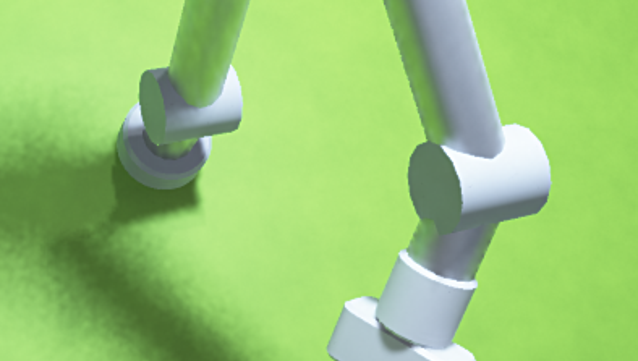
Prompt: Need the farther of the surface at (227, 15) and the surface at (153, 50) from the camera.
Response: surface at (153, 50)

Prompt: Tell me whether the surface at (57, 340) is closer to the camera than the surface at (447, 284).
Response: no

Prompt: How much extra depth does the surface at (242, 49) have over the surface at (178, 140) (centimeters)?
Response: 19

